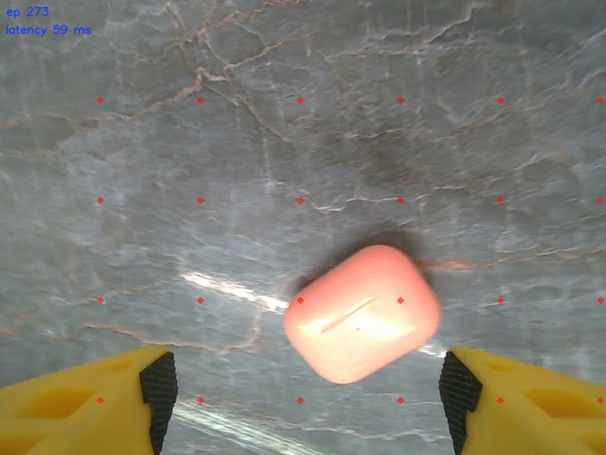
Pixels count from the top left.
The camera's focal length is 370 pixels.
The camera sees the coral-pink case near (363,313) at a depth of 14.0 cm.
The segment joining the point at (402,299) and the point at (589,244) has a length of 7.6 cm.
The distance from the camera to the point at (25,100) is 17.0 cm.
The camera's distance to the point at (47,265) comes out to 18.8 cm.
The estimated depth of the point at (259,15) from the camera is 14.4 cm.
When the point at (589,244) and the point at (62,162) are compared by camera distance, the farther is the point at (62,162).
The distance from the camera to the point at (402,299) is 13.9 cm.
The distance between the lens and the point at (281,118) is 15.2 cm.
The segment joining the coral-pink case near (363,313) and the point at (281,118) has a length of 8.4 cm.
